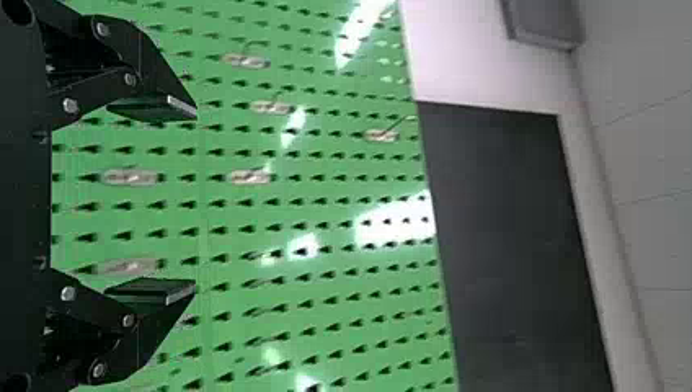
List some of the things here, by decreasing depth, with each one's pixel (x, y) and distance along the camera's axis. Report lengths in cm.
1. black panel: [524, 319]; 94.0 cm
2. green perforated board: [307, 242]; 68.9 cm

